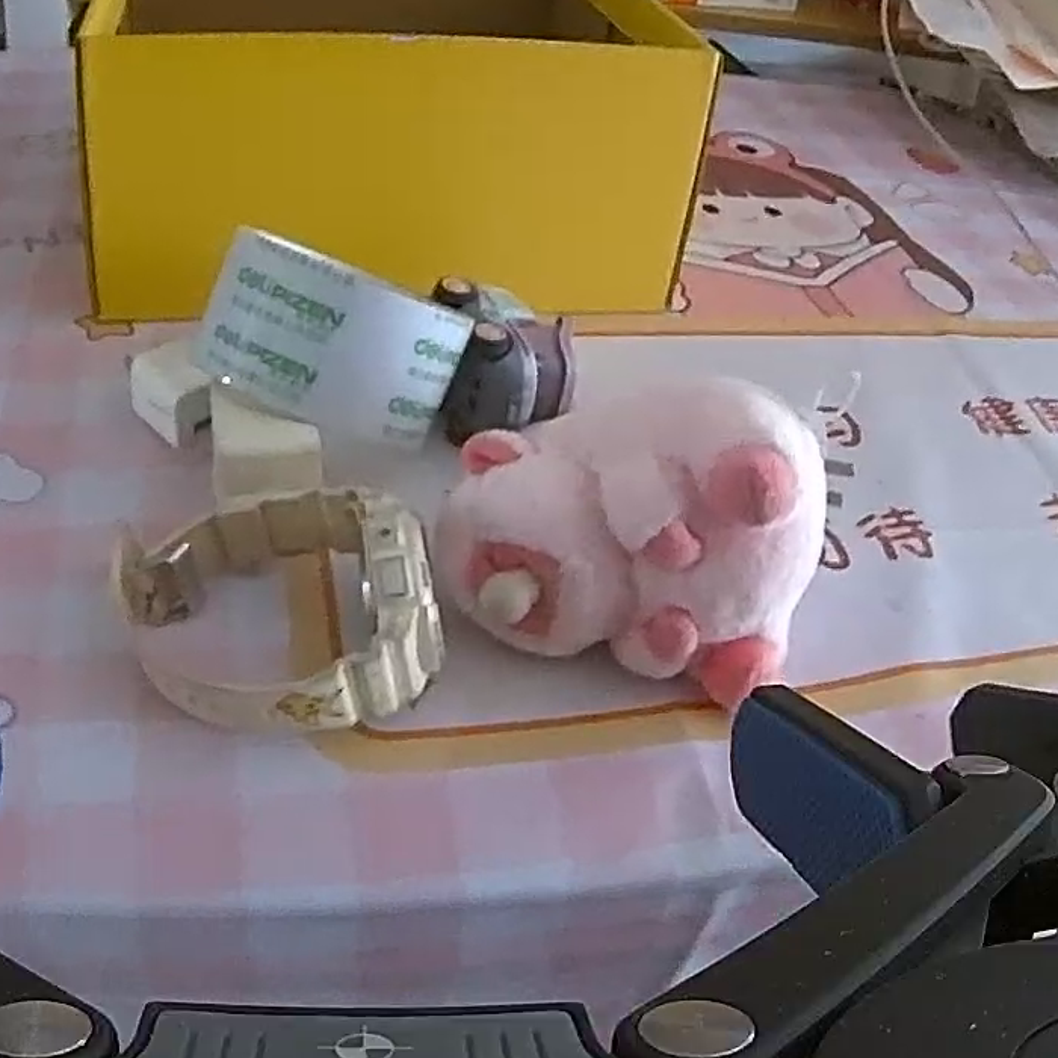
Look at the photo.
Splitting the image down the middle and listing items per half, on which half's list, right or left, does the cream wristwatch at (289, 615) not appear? Right.
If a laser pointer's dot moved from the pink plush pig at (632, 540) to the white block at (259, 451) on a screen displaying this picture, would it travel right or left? Left.
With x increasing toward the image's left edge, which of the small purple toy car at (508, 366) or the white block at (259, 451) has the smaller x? The small purple toy car.
